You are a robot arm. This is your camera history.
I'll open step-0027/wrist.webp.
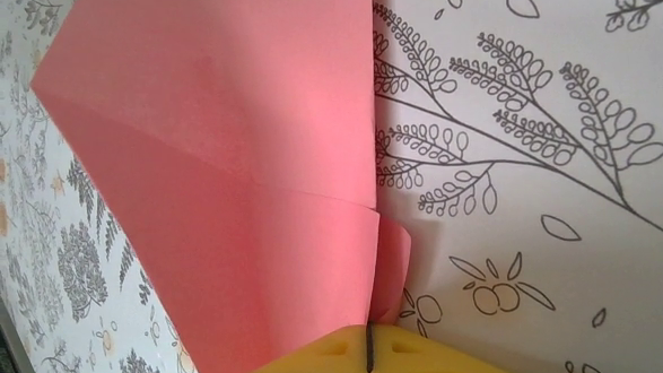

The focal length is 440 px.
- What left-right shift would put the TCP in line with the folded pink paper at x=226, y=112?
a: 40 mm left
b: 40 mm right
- a: 40 mm left
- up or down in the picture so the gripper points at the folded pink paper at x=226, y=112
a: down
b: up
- b: up
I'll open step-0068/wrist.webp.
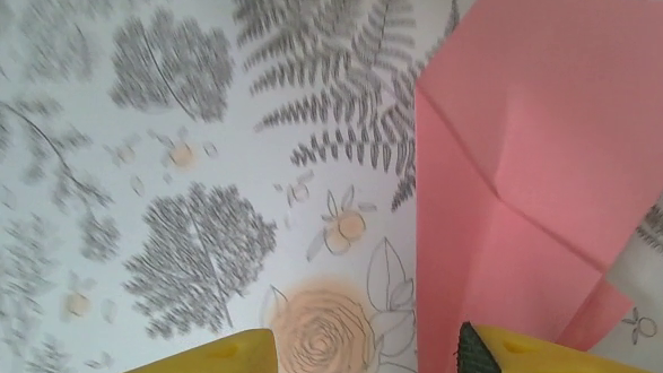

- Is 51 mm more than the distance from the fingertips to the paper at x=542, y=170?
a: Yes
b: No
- b: No
